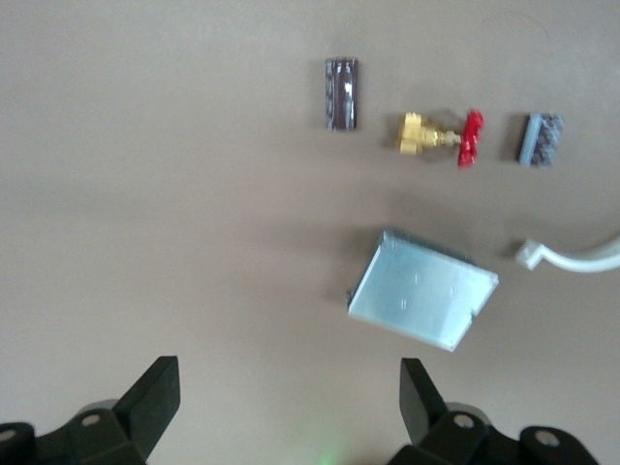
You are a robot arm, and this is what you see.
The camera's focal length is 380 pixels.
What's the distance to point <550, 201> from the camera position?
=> approx. 39.3 centimetres
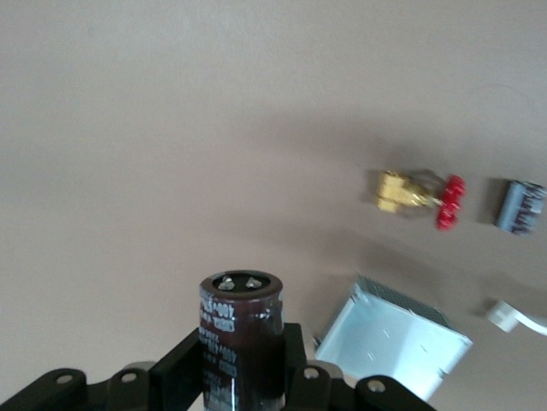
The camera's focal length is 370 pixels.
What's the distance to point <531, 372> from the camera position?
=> approx. 42.7 centimetres
